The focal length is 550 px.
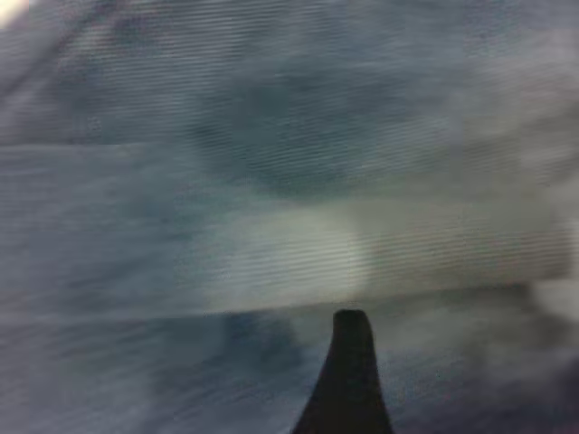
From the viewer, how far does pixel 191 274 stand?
0.516 ft

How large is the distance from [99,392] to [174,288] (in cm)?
3.4

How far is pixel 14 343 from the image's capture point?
155mm

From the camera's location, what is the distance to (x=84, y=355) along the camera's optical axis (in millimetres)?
155

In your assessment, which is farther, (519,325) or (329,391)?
(519,325)

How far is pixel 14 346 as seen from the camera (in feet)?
0.508

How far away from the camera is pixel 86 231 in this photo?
15.8 centimetres

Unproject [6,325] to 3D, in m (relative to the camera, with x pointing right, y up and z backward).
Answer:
(-0.080, -0.028, -0.155)

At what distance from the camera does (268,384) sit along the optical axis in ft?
0.505

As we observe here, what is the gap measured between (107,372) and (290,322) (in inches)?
2.06

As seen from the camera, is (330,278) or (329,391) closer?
(329,391)

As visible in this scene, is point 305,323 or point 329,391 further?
point 305,323

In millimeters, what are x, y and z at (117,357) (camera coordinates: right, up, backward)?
(-49, -37, -155)

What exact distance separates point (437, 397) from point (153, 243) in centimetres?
9.0

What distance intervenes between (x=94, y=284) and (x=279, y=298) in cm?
5.2

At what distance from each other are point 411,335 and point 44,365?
10.2 centimetres

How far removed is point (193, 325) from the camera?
15.6 cm

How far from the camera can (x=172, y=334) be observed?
15.5 centimetres

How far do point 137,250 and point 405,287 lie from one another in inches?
3.03

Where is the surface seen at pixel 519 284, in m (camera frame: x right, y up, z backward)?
(0.064, -0.017, -0.159)

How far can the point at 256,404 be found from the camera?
0.153 m
